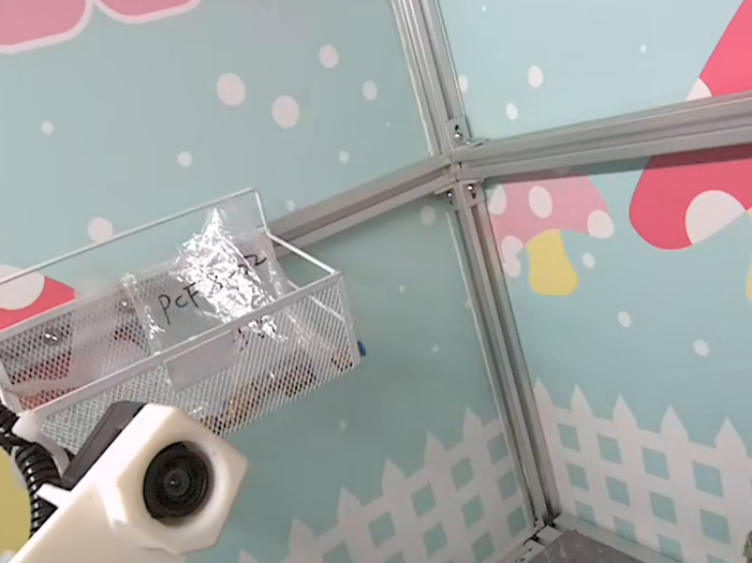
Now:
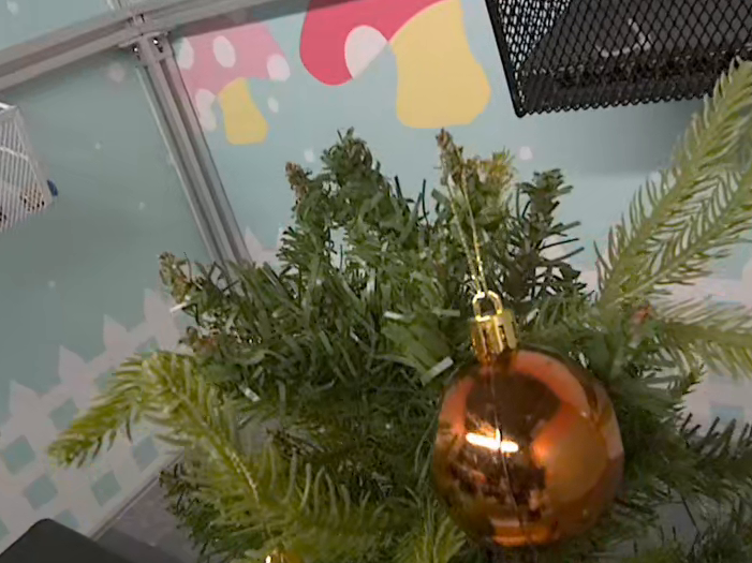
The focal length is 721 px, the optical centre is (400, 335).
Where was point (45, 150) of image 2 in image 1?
[357, 304]
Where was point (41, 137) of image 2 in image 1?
[354, 289]
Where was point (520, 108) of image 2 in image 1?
out of view
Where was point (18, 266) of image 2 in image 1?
[315, 405]
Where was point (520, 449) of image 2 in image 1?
out of view
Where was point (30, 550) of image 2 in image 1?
out of view
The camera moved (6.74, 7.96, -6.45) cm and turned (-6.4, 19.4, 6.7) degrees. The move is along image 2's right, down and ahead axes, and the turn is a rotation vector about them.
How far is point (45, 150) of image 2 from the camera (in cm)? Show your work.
Same point in image 1: (357, 304)
Lens distortion: small, but non-square pixels can throw off triangulation
Depth by eye ≈ 77.2 cm
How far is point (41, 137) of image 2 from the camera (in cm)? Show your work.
Same point in image 1: (354, 289)
Lens distortion: small, but non-square pixels can throw off triangulation
Depth by eye ≈ 76.5 cm
